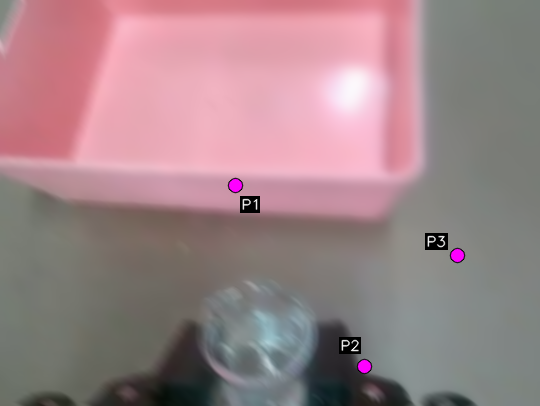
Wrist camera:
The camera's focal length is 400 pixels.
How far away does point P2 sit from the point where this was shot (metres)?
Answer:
The camera is 0.292 metres from point P2.
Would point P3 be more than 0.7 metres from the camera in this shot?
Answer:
No.
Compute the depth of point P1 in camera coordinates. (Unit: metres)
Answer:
I'd estimate 0.277 metres.
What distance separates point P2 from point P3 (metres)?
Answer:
About 0.114 metres apart.
